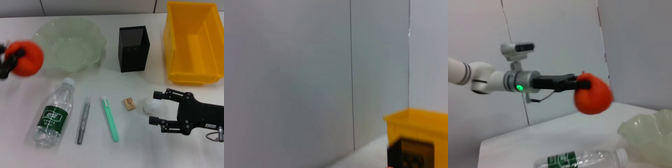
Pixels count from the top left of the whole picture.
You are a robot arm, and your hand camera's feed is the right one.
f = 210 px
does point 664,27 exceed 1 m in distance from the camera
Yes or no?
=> no
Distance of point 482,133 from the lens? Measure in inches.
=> about 32.4 in
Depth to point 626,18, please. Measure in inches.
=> about 31.2 in
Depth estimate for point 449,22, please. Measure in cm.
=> about 75.9 cm
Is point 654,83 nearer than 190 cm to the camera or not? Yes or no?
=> yes
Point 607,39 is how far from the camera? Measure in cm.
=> about 92.0 cm
